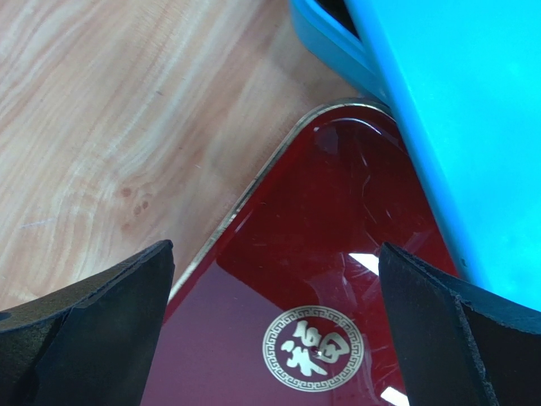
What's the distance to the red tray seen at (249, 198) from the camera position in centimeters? Approximately 18.3 centimeters.
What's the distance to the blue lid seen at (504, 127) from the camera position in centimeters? Approximately 10.0 centimeters.
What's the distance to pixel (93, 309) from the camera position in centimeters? Approximately 8.5 centimeters.
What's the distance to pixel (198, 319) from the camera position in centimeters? Approximately 20.0 centimeters.
